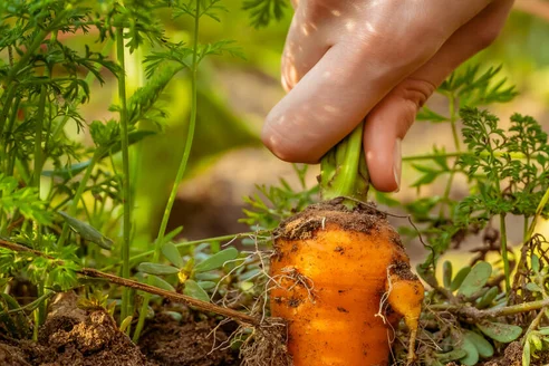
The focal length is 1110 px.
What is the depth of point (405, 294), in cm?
45.1
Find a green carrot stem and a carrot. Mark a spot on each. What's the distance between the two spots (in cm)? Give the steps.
Green carrot stem: pixel (125, 175), depth ≈ 44.3 cm
Carrot: pixel (339, 282), depth ≈ 46.0 cm
Difference across the image ≈ 9.7 cm
Depth difference = 46.0 - 44.3 = 1.7 cm
Distance = √(difference across the image² + depth difference²) = √(9.7² + 1.7²) = 9.8 cm
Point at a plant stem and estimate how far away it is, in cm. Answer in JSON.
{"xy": [118, 280], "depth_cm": 42.8}
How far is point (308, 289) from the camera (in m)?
0.462
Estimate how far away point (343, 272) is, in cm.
46.0
